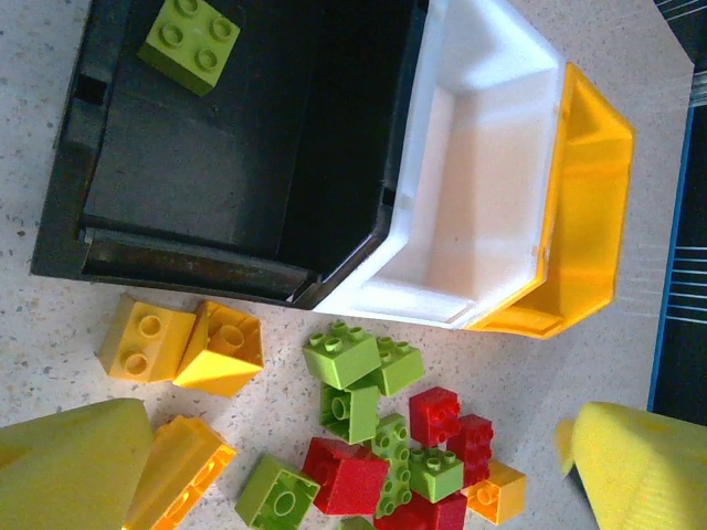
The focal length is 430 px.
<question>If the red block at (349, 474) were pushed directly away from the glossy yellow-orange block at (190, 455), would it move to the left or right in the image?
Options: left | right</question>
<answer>right</answer>
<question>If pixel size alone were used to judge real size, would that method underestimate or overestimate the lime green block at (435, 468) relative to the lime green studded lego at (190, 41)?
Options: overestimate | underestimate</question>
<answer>underestimate</answer>
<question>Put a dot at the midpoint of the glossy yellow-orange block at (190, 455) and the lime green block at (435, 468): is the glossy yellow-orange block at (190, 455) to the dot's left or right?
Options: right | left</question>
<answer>left</answer>
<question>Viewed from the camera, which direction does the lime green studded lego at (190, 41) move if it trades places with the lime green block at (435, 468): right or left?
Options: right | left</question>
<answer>right</answer>
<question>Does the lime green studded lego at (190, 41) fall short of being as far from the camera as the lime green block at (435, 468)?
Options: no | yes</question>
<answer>yes</answer>
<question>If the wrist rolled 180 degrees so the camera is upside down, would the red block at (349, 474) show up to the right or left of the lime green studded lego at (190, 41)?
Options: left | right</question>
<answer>left</answer>
